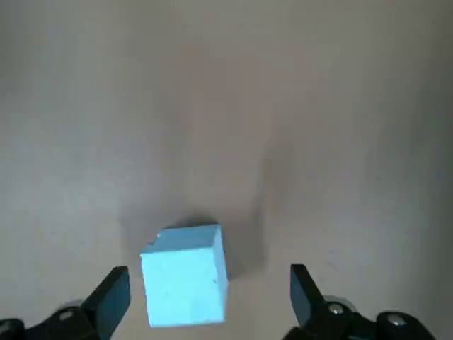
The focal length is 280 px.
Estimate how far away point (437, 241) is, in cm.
25.9
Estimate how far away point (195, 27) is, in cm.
24.8
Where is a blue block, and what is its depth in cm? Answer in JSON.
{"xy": [182, 265], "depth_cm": 21.0}
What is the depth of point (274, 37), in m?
0.246
